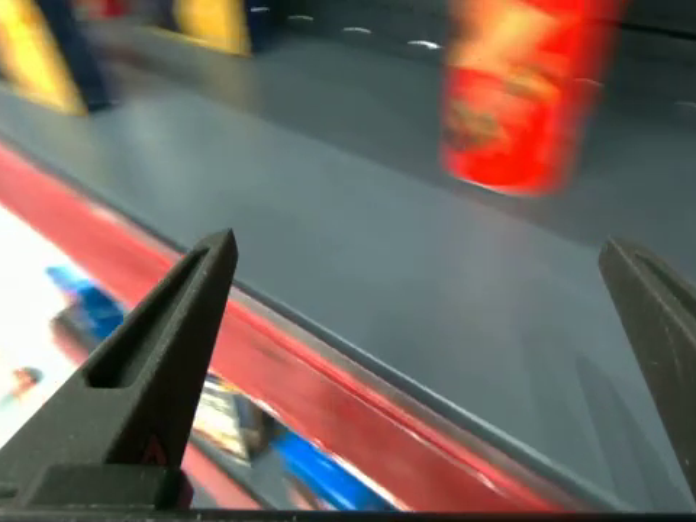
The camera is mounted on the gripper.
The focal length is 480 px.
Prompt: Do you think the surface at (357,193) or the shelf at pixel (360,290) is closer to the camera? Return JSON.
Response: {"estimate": "shelf at pixel (360,290)"}

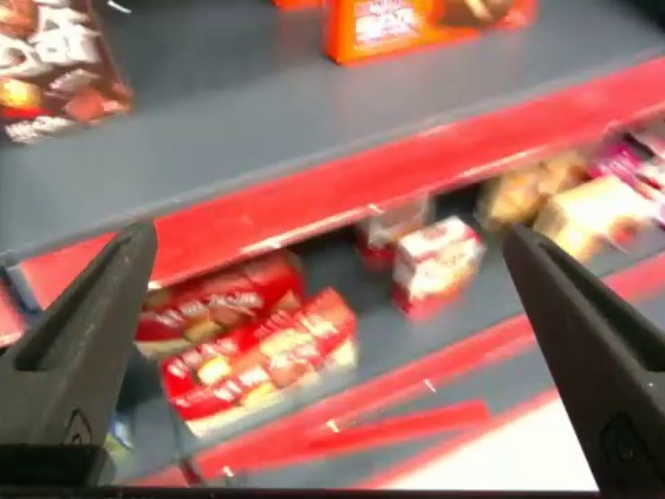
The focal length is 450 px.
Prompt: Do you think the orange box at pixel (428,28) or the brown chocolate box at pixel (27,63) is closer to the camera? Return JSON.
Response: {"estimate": "brown chocolate box"}

